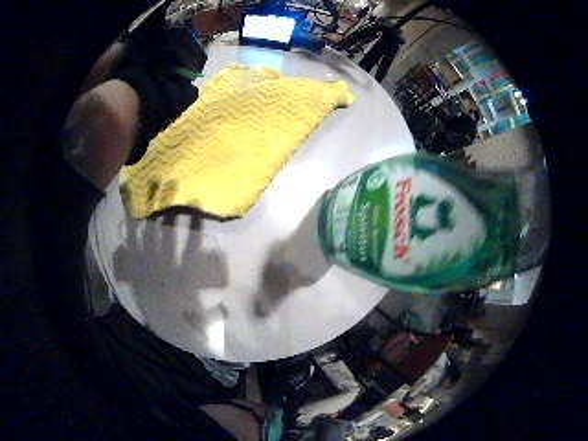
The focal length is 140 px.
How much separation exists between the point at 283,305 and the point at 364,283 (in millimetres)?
114

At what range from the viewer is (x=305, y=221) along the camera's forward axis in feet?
0.52

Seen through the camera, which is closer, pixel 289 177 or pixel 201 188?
pixel 201 188

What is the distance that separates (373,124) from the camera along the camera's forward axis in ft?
0.73

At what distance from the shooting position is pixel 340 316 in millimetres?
152

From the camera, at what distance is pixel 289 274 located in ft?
0.48

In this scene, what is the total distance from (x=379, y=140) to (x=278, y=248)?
25.6 cm

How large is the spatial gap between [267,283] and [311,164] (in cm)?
15.1

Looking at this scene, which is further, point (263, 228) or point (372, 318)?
point (372, 318)

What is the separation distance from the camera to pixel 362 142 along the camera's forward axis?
20.3 centimetres

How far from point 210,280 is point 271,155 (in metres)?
0.15

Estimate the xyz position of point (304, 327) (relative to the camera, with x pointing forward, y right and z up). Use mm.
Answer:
(140, 7, -144)

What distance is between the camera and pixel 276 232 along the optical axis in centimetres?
14.8

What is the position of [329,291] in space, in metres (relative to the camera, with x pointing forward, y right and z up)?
(0.155, 0.039, -0.098)

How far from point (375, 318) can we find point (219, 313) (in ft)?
5.92

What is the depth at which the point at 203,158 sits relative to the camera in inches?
4.67

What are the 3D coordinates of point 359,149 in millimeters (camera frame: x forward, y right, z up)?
(197, 96, 99)

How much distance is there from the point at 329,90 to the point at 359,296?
0.993ft

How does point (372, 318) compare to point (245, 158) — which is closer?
point (245, 158)

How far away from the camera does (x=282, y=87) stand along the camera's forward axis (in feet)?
0.45

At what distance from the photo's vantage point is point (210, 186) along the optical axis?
0.12 m
